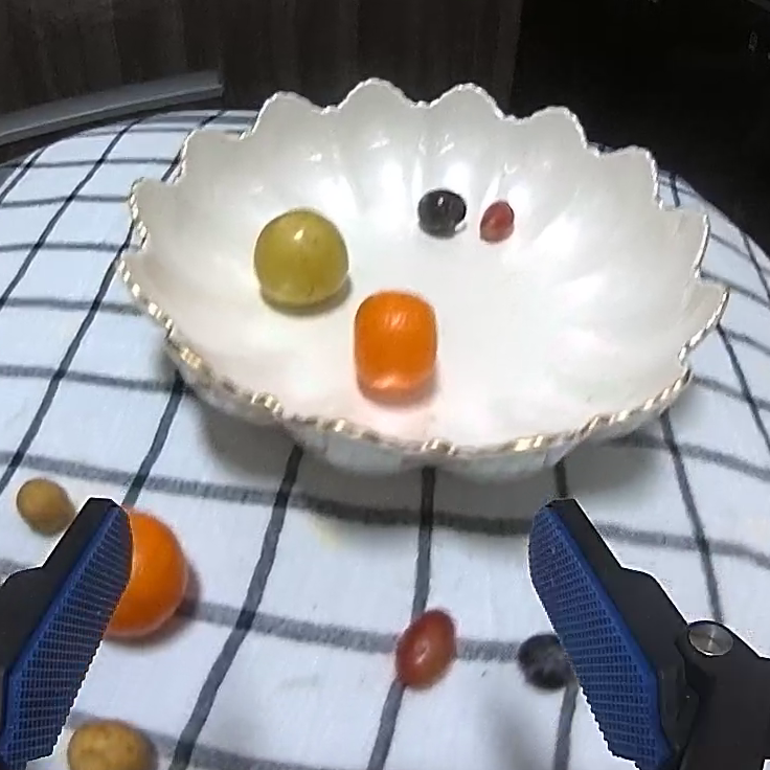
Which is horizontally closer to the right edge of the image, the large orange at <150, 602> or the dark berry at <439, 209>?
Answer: the dark berry
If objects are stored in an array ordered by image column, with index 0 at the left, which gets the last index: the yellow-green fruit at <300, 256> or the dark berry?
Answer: the dark berry
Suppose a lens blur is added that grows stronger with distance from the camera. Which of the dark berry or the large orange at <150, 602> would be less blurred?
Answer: the large orange
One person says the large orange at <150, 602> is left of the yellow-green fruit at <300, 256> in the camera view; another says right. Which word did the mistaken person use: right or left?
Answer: right
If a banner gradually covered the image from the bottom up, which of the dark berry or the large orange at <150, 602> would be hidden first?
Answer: the large orange
